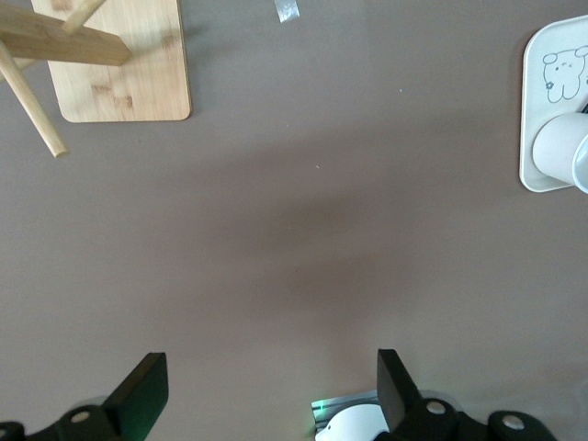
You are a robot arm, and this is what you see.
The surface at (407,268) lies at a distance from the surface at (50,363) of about 61.5 centimeters.
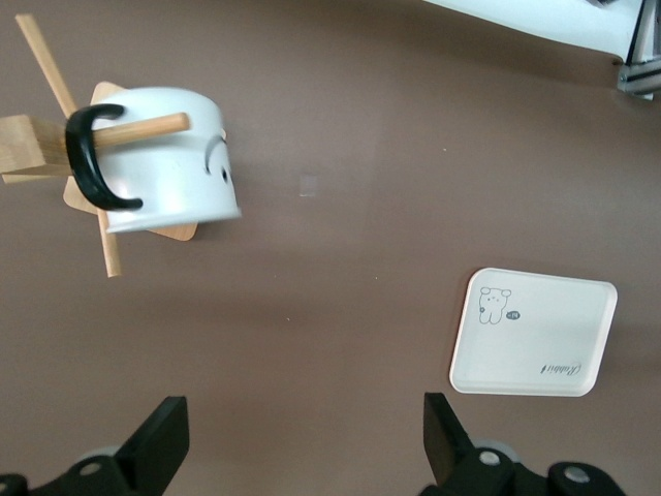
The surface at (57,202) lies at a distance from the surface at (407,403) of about 58.9 centimeters.
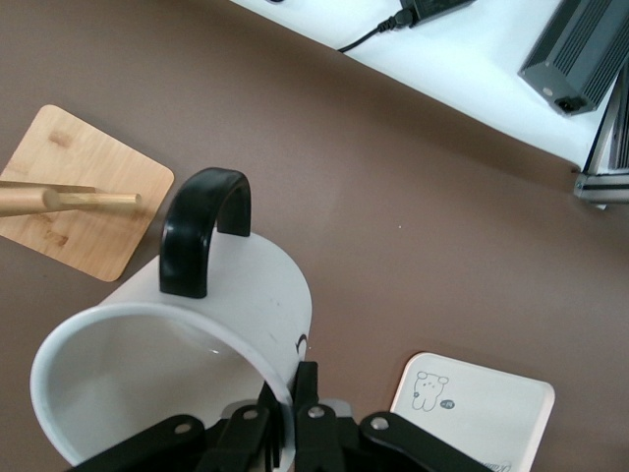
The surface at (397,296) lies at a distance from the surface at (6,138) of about 53.7 centimeters.
